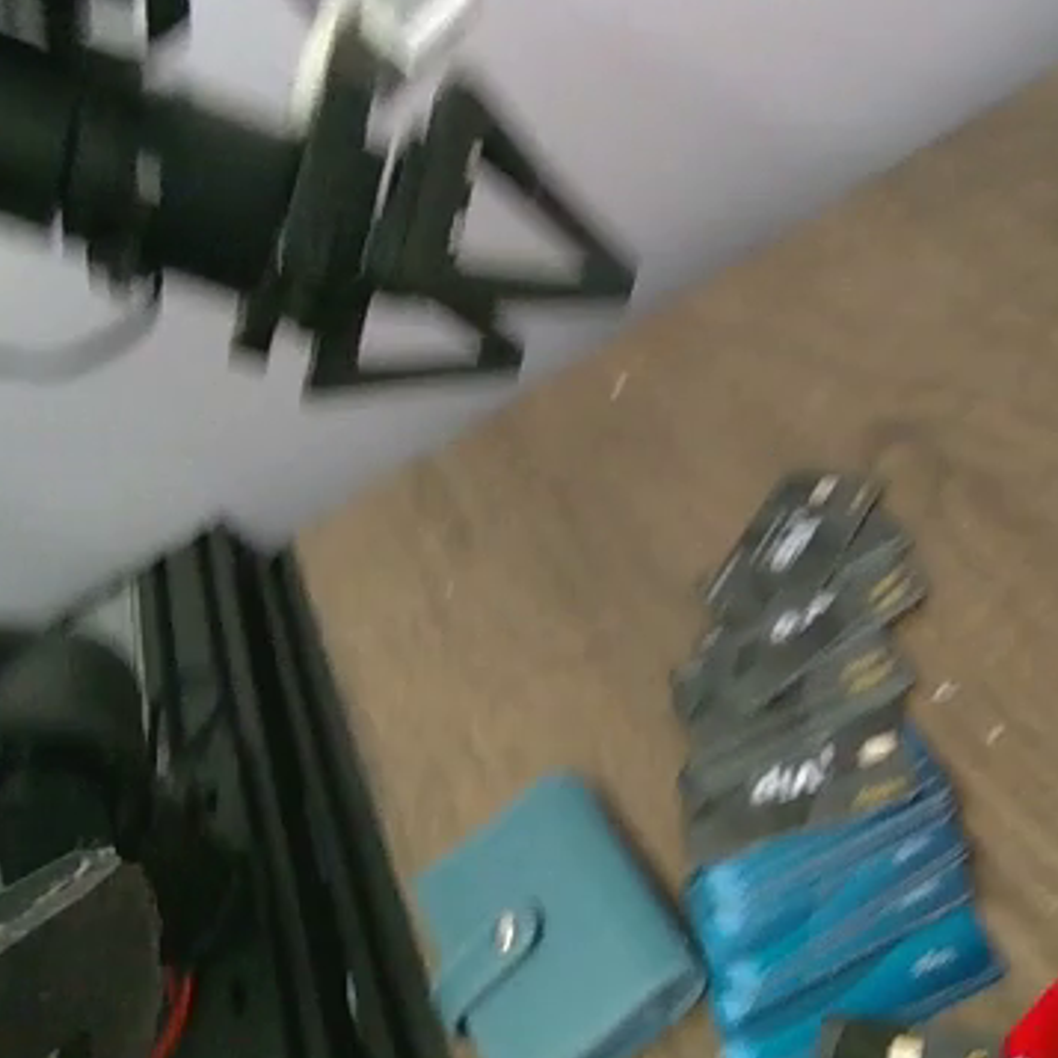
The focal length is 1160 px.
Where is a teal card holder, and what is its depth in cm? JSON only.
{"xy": [546, 949], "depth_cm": 38.5}
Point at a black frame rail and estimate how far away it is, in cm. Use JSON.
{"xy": [294, 772], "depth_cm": 52.6}
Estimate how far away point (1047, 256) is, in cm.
59.5
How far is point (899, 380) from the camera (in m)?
0.566
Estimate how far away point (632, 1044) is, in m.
0.367
